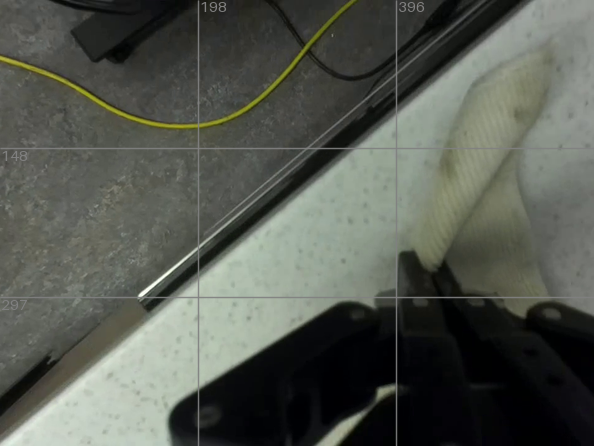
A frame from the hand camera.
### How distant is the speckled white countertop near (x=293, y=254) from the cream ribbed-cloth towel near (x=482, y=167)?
3.1in.

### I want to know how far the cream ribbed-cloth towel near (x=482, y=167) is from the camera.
6.3in.

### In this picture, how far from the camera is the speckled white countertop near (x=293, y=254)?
7.2in.

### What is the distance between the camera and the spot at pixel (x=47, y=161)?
41.8in.

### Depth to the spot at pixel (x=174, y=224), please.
42.9in.

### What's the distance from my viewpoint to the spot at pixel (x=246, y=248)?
7.2in.

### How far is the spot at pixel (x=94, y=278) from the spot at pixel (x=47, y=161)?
11.2in.

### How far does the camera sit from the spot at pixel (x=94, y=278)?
44.0in.

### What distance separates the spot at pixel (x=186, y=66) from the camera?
40.6in.

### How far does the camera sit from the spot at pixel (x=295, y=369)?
3.9in.

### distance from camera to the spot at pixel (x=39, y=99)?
40.9in.

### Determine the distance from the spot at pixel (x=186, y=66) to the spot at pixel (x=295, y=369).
40.8in.

